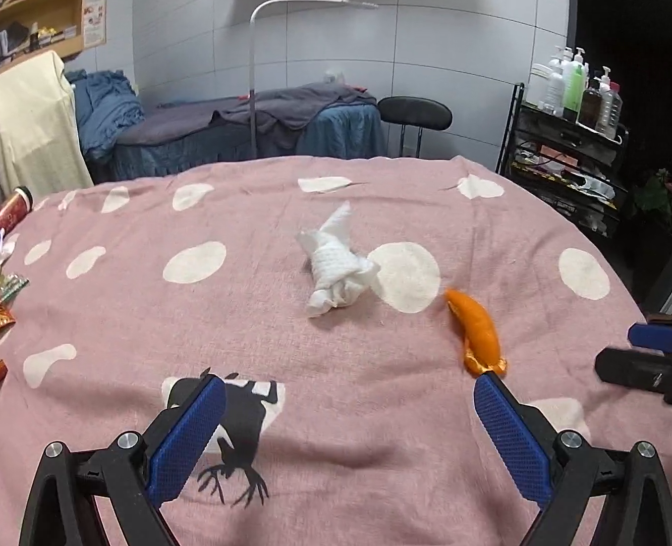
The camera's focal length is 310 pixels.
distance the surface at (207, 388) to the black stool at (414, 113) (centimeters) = 133.7
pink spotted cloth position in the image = (248, 332)
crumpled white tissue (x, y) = (337, 262)
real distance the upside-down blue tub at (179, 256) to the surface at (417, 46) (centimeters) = No upside-down blue tub in view.
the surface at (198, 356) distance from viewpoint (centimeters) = 19.2
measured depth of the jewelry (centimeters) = Not in frame.
